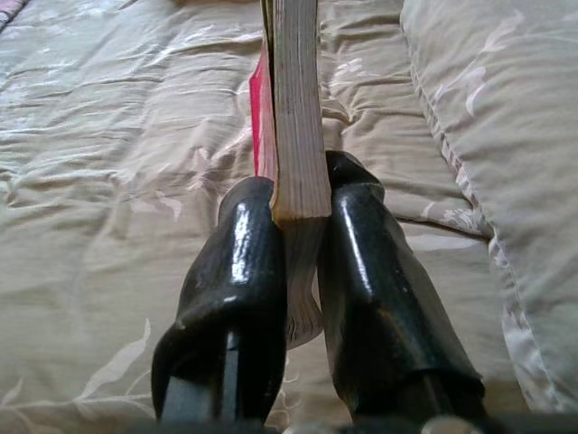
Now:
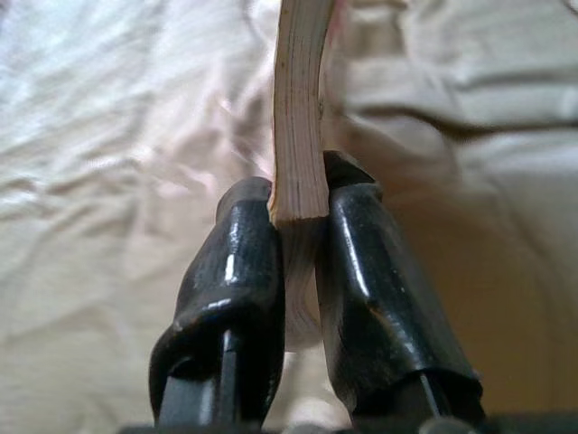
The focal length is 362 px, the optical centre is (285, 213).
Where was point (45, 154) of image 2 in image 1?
[28, 154]
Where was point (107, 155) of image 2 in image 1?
[89, 169]
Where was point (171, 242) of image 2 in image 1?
[133, 247]
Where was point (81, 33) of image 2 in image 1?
[89, 67]
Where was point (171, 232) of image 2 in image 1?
[135, 240]
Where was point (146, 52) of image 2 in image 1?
[145, 98]
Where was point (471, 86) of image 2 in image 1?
hidden
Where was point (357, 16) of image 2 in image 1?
hidden
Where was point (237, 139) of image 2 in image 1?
[209, 183]
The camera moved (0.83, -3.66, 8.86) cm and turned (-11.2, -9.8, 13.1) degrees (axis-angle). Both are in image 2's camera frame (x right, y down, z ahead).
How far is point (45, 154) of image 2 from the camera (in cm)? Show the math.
Same point in image 1: (28, 154)
Lens distortion: small
Without the rotation = (28, 154) rotated by (11.2, 9.8, -13.1) degrees = (91, 139)
Disparity in x = 91 − 45 = 46 px
Pixels from centre = 91 − 285 = -194 px
Depth = (focal length × move right − pixels from centre × move ahead) / disparity = (362 × 0.83 − (-194) × 8.86) / 46 = (300.46 − (-1718.84)) / 46 = 2019.3 / 46 = 43.9 cm
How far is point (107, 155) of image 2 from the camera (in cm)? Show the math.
Same point in image 1: (89, 169)
Lens distortion: small
Without the rotation = (89, 169) rotated by (11.2, 9.8, -13.1) degrees = (146, 139)
Disparity in x = 146 − 107 = 39 px
Pixels from centre = 146 − 285 = -139 px
Depth = (focal length × move right − pixels from centre × move ahead) / disparity = (362 × 0.83 − (-139) × 8.86) / 39 = (300.46 − (-1231.54)) / 39 = 1532 / 39 = 39.3 cm
